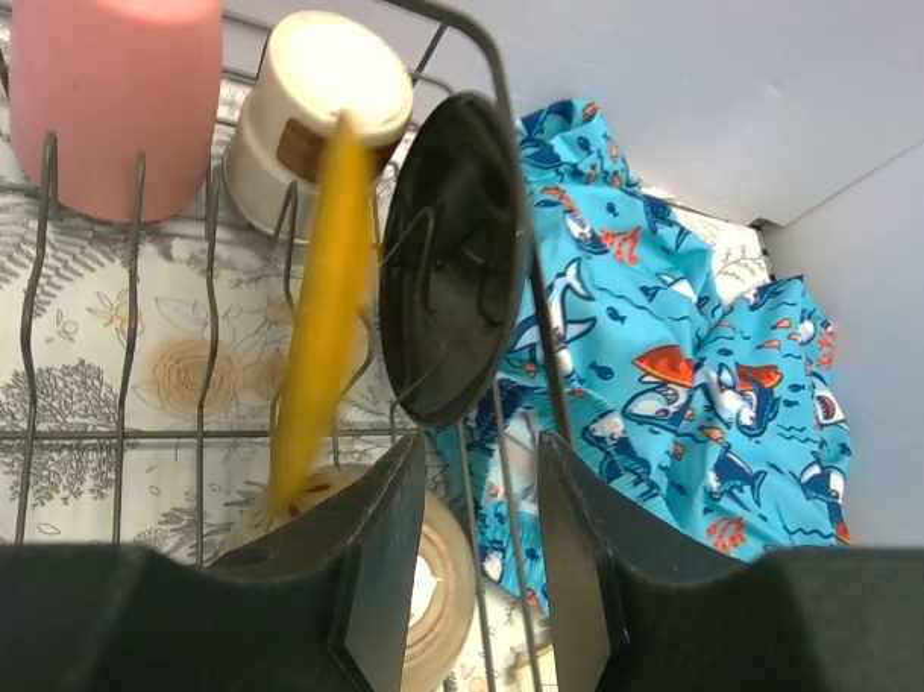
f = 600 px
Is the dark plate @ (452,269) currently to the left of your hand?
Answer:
Yes
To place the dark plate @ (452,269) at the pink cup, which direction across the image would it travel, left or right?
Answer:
left
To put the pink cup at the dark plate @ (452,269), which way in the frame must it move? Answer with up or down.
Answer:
down
